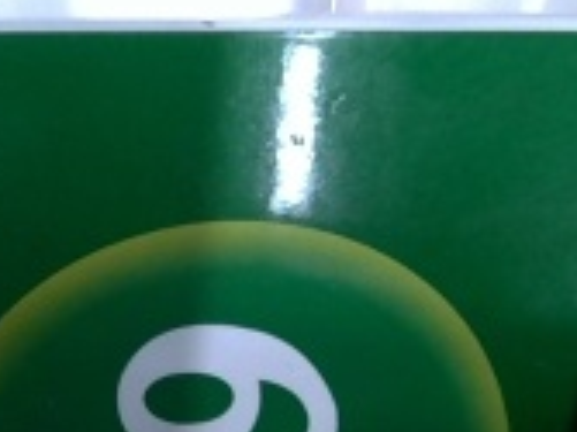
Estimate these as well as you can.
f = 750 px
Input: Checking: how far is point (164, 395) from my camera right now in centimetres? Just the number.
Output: 7.0
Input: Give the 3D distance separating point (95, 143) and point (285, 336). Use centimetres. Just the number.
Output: 2.5
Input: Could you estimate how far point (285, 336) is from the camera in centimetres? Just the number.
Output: 7.1
